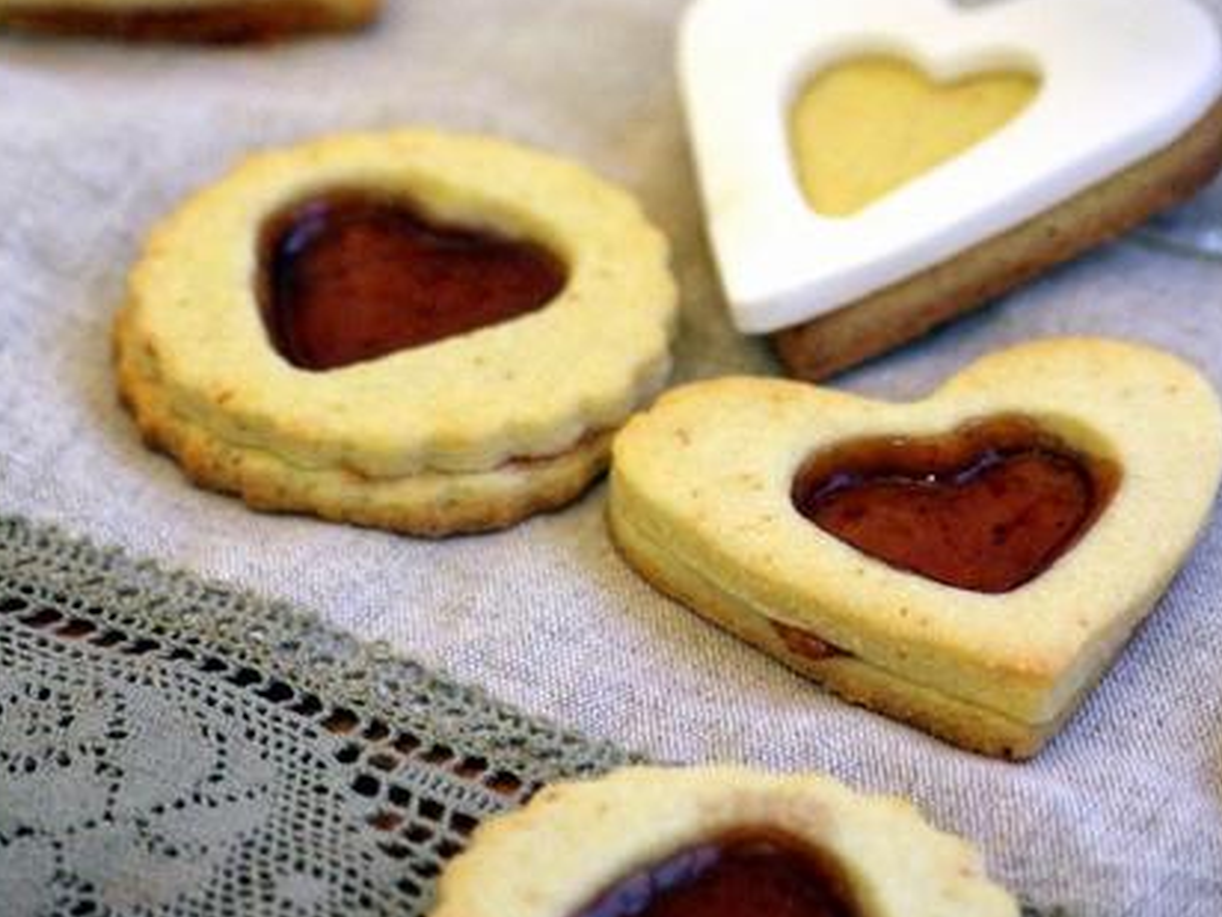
[request] Give the true size of the round cookie near (395, 330) along its longest axis. Give it in centimetres.
[reply] 6
[request] What's the z-distance of the cookie with heart cutout near (929, 529) from the camera? Give it in centimetres.
[reply] 42
[request] If you measured the cookie with heart cutout near (929, 529) with a tape, what would you get along its longest side? Give it in centimetres.
[reply] 6
[request] How far is the round cookie near (395, 330) located from the cookie with heart cutout near (929, 529)? Give it in centimetres.
[reply] 6
[request] What's the z-distance of the round cookie near (395, 330) from the camera? Give it in centimetres.
[reply] 45
